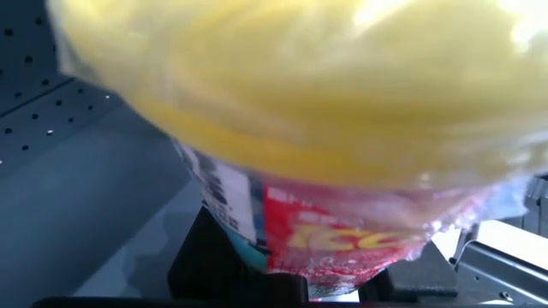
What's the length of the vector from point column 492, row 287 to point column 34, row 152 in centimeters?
56.2 centimeters

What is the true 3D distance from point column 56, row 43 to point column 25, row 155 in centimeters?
11.2 centimeters

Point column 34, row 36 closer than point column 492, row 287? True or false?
True

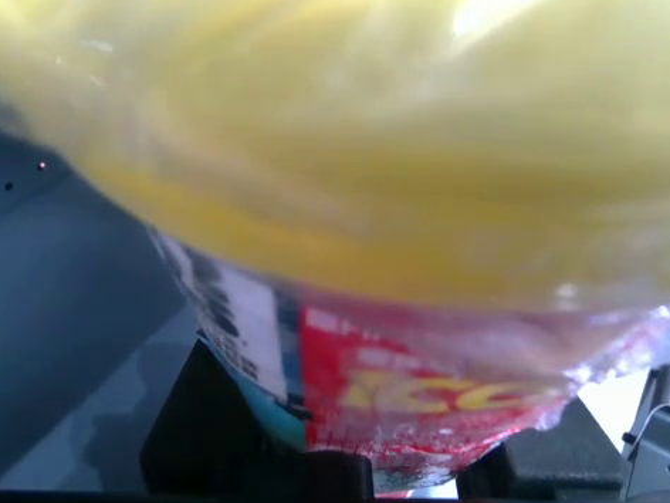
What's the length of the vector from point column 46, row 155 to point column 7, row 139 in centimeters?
2.7 centimeters

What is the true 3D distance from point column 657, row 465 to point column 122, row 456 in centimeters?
40.3 centimeters

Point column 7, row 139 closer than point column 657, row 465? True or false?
True

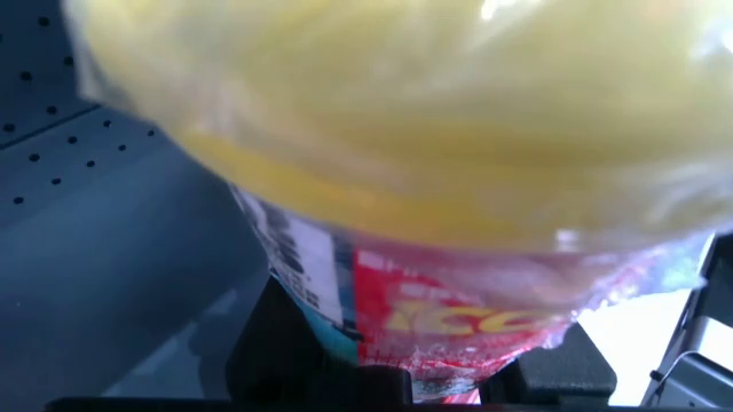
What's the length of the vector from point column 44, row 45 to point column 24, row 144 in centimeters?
6.4 centimeters

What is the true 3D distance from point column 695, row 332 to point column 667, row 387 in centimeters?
6.4 centimeters

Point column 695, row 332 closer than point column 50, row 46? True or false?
False

